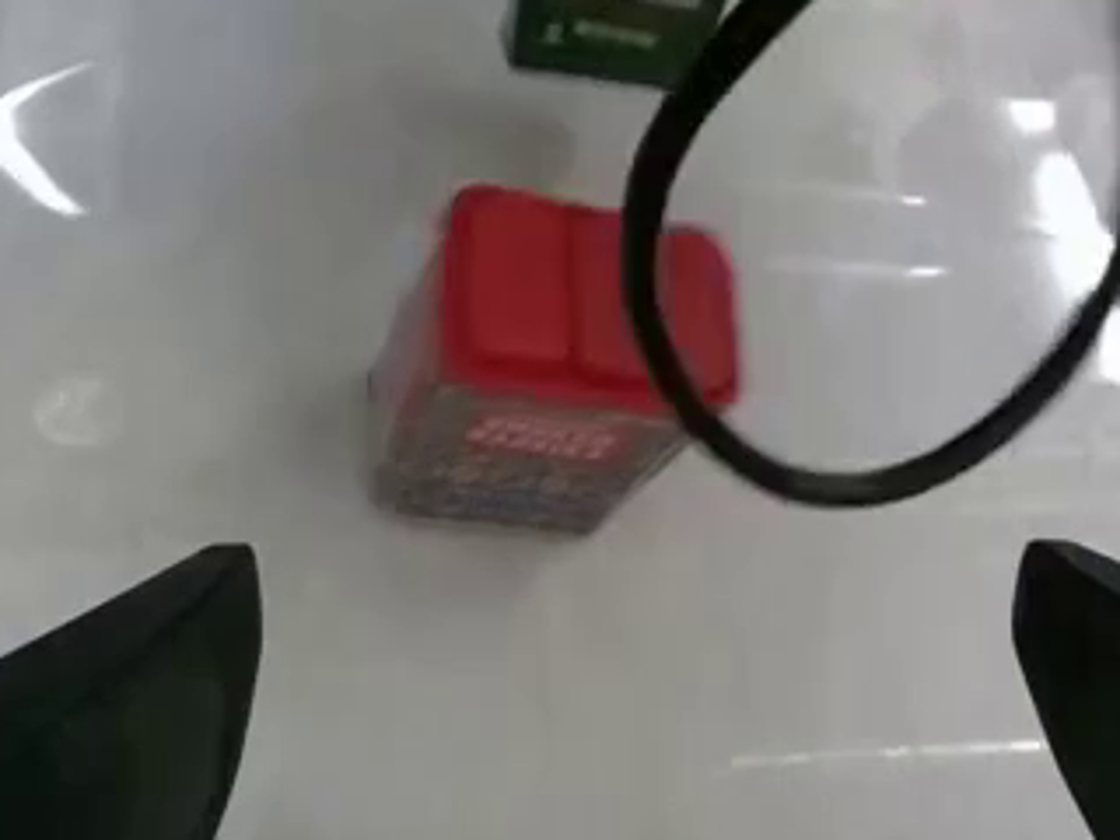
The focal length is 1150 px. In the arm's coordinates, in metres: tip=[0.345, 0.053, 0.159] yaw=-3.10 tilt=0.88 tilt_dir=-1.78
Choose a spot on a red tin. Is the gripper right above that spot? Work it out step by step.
Red tin: at (537, 355)
Going straight down, the gripper lands at: (381, 835)
Error right in the image ≈ 0.011 m
Error up in the image ≈ 0.080 m
Image right, in the arm's axes = (cos(yaw), sin(yaw)) = (cos(-3.10), sin(-3.10)) = (-0.999, -0.042)
Image up, in the arm's axes = (-sin(yaw), cos(yaw)) = (0.042, -0.999)
Move = error right · image right + error up · image up = 0.011 · (-0.999, -0.042) + 0.080 · (0.042, -0.999) = (-0.008, -0.080) m
New position = tip + move = (0.345, 0.053) + (-0.008, -0.080) = (0.337, -0.027) m
Length of the move = √((-0.008)² + (-0.080)²) = 0.080 m
Lined up (within 0.02 m)? 0.080 ≥ 0.02, so no
